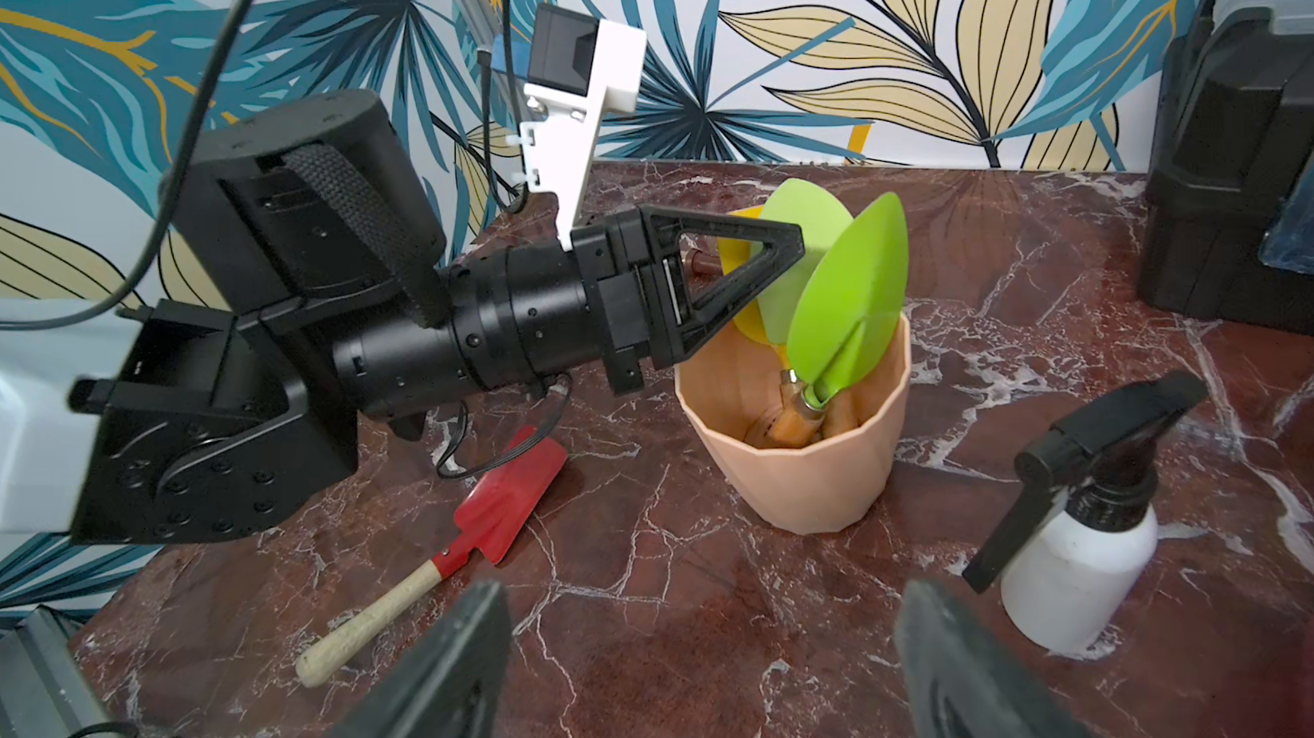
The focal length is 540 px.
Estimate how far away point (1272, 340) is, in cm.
36.7
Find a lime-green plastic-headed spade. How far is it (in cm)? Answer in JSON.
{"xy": [855, 291], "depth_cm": 26.1}
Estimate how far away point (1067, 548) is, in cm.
22.7
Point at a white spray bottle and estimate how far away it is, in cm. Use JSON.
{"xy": [1073, 540], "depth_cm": 22.3}
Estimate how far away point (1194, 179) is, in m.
0.330
